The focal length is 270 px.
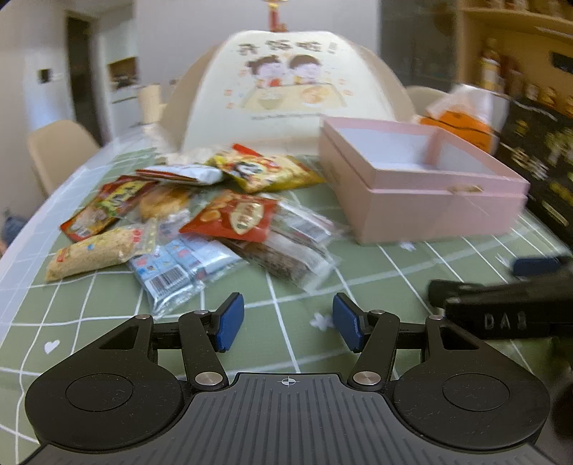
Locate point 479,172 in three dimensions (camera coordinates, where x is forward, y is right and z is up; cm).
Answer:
(27.0, 24.5, 8.2)

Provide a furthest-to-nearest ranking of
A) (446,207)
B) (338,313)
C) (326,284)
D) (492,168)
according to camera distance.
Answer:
1. (492,168)
2. (446,207)
3. (326,284)
4. (338,313)

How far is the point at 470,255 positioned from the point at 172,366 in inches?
9.86

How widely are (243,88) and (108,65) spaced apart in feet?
13.008

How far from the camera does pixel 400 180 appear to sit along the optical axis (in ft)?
0.634

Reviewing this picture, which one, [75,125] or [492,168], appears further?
[75,125]

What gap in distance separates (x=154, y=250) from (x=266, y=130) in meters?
0.280

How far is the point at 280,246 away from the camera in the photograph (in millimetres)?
204

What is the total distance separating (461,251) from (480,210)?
0.150ft

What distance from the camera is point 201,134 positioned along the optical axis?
15.58 inches

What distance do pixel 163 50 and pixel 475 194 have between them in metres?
2.016

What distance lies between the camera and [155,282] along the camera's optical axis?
6.49 inches

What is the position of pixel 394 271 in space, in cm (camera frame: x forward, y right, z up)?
(19.3, 8.2, -2.6)

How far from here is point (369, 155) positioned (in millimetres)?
371

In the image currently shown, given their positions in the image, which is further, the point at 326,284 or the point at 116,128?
the point at 116,128

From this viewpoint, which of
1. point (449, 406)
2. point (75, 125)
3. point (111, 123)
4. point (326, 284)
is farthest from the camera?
point (111, 123)

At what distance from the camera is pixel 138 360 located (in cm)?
6.2

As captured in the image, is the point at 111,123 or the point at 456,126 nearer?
the point at 456,126

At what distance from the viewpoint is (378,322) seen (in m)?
0.092

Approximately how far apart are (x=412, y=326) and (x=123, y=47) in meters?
4.224

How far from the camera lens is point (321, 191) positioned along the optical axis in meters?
0.295

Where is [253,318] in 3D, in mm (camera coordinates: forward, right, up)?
(161, -21, -50)

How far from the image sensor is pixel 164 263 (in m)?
0.179
